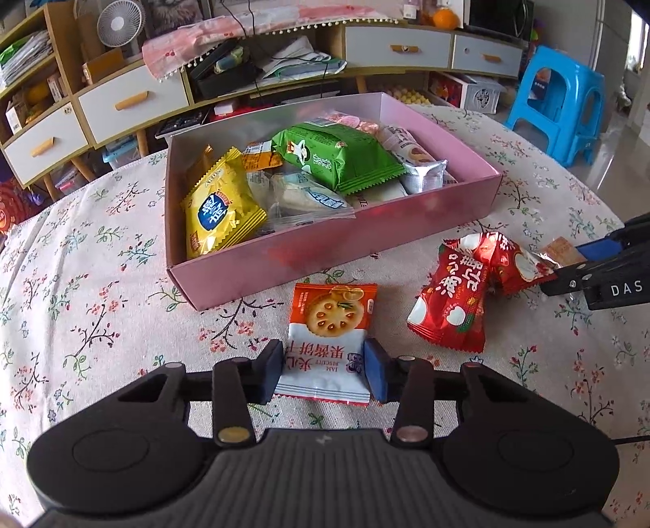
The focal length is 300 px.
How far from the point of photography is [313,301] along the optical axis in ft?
0.532

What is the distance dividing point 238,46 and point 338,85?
0.386 meters

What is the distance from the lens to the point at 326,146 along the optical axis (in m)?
0.205

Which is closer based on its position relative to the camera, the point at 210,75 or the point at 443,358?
the point at 443,358

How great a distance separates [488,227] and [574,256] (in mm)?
81

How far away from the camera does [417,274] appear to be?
0.199 m

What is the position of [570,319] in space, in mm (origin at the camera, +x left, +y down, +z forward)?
(-183, 32, 166)

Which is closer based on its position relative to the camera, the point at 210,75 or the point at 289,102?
the point at 210,75

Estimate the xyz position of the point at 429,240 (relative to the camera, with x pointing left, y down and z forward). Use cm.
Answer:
(-8.0, -2.7, 21.8)

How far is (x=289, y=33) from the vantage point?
0.797 meters

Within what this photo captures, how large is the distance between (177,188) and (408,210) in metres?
0.181

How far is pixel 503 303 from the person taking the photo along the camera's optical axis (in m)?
0.180

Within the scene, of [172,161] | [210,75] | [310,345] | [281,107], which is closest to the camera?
[310,345]

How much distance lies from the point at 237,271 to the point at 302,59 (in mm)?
963

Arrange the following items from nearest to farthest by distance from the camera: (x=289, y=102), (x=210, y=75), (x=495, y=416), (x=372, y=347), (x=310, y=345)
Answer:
(x=495, y=416) < (x=372, y=347) < (x=310, y=345) < (x=210, y=75) < (x=289, y=102)

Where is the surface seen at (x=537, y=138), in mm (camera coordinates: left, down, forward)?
(-953, -611, 988)

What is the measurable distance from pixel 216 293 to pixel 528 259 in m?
0.201

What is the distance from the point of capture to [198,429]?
13.9cm

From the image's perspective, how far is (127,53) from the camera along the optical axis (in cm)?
66.5

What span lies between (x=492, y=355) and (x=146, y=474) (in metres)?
0.181

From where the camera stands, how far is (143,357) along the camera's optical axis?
0.165 m

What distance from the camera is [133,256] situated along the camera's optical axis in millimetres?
219
